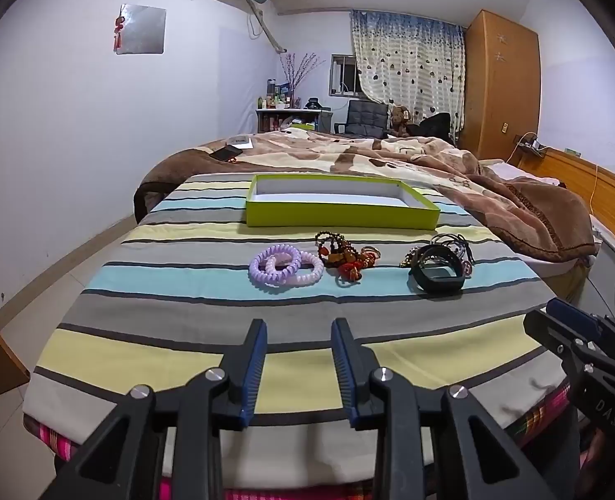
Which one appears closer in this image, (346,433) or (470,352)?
(346,433)

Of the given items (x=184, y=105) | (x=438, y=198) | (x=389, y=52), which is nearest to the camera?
(x=438, y=198)

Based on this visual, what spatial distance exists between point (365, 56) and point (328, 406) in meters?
3.075

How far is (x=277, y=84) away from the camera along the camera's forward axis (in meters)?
2.601

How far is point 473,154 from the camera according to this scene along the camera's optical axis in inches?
68.17

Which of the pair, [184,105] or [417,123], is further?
[417,123]

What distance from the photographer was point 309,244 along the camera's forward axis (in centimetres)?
29.0

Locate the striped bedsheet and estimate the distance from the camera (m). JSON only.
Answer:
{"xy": [177, 281], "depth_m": 0.217}

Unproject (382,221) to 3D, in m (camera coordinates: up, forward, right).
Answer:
(0.040, 0.337, 0.102)

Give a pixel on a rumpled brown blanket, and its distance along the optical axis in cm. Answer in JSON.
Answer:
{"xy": [467, 170], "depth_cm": 117.5}

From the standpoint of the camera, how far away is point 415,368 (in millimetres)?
149

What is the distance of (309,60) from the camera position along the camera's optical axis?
2.387m

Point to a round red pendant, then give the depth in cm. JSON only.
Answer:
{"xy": [467, 269], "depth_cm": 25.5}

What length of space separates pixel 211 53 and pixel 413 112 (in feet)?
6.819

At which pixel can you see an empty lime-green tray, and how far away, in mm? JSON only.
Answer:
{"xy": [343, 216], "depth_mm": 327}

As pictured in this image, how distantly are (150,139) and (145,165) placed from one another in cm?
17.6

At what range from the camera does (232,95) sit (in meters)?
2.012

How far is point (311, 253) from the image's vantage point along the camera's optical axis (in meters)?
0.275

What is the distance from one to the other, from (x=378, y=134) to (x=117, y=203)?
240.6 centimetres

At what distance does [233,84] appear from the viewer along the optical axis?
6.444 feet

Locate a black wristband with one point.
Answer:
(440, 272)

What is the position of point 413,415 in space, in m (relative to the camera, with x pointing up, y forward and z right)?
(-0.046, 0.056, 0.031)

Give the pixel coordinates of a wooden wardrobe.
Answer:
(500, 83)
